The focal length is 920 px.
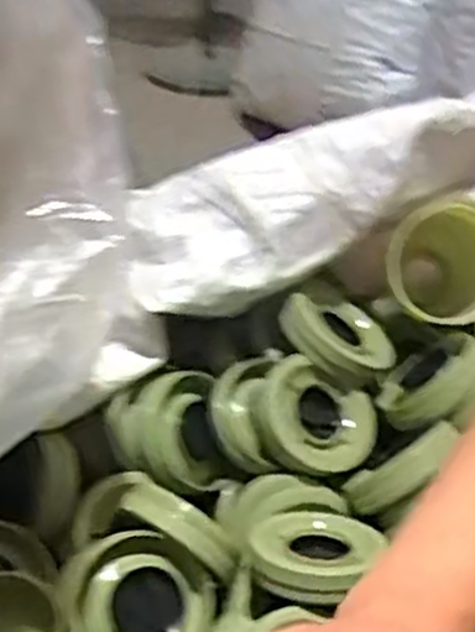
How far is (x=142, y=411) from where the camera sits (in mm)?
1027

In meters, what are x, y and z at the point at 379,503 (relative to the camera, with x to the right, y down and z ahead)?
(0.142, 0.189, 0.907)

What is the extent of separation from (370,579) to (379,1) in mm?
2154

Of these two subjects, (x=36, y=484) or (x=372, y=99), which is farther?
(x=372, y=99)

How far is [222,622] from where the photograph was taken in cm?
87.9

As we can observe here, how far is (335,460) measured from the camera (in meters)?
1.000

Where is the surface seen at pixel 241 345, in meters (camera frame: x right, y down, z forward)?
(0.006, 0.036, 1.105)

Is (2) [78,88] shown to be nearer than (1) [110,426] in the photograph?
Yes

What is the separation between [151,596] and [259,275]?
0.367 metres

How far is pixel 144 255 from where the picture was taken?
1.050 meters

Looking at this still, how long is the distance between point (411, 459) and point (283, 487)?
0.152 m

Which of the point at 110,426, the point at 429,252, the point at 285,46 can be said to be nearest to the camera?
the point at 110,426

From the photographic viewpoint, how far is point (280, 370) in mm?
1017

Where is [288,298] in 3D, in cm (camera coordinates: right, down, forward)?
(6.0, -1.9, 106.9)

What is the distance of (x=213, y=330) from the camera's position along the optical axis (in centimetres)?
107.9

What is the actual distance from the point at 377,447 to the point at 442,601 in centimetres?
71.5

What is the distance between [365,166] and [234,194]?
15.1 centimetres

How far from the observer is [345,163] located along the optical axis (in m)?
1.043

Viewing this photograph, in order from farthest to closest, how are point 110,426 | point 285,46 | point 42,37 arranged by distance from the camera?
point 285,46
point 110,426
point 42,37

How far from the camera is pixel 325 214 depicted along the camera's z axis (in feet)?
3.373

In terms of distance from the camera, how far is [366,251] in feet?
4.037
